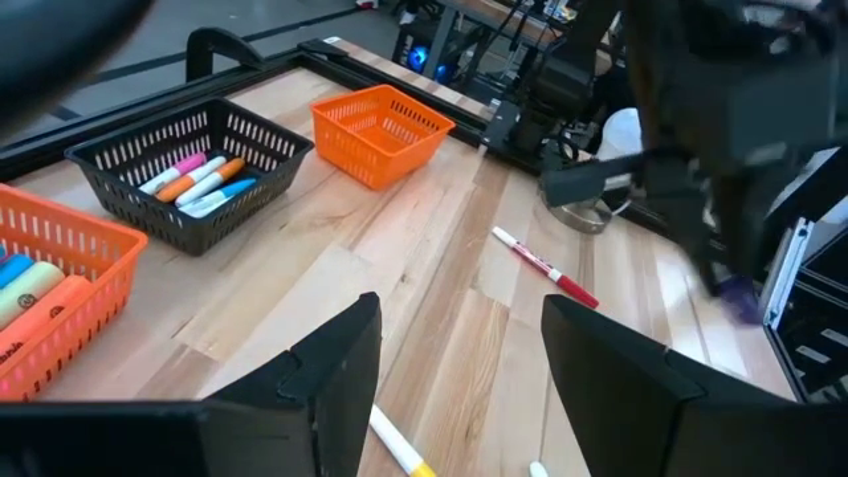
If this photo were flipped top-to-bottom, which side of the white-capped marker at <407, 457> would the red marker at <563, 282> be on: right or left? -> right
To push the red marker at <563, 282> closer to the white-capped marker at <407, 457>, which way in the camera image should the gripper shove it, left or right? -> left
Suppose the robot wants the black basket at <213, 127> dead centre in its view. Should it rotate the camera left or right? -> left
